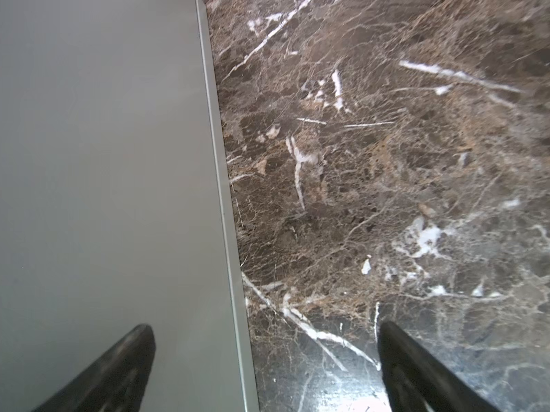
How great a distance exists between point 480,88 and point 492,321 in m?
0.158

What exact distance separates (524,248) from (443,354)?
85 mm

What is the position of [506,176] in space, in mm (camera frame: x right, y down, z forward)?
(161, -20, 169)

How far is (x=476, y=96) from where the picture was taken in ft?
0.598

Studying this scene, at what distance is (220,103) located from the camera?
0.269 meters

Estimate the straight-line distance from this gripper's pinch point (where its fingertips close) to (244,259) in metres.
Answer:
0.134

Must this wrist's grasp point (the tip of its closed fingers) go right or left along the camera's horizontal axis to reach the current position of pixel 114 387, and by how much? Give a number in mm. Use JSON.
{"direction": "left", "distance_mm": 46}

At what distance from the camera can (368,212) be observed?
0.641 ft

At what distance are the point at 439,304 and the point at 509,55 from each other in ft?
0.595

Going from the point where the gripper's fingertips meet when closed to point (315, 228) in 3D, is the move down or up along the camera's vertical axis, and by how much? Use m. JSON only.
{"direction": "up", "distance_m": 0.031}

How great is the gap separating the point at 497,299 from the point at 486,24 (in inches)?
7.66

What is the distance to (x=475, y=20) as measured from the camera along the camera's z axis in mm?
191

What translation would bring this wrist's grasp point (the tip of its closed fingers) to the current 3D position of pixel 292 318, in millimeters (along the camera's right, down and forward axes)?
(19, 42, 108)

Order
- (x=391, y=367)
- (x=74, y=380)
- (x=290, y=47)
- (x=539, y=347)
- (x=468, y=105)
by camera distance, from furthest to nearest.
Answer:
(x=290, y=47) > (x=468, y=105) > (x=539, y=347) > (x=391, y=367) > (x=74, y=380)

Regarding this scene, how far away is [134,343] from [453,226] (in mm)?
206

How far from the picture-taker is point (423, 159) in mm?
188

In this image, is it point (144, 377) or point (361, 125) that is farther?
point (361, 125)

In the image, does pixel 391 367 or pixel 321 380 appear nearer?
pixel 391 367

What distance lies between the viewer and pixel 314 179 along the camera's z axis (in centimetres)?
21.6

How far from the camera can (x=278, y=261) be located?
0.705 ft

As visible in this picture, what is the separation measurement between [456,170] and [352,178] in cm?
7.3

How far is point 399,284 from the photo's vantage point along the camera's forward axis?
0.180 m

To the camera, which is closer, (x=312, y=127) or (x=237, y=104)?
(x=312, y=127)

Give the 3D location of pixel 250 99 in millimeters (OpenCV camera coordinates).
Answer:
(-28, -112, 255)

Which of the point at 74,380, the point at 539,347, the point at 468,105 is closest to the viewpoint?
the point at 74,380

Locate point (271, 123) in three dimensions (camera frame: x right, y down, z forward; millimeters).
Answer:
(-4, -81, 241)

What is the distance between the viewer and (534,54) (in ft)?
0.572
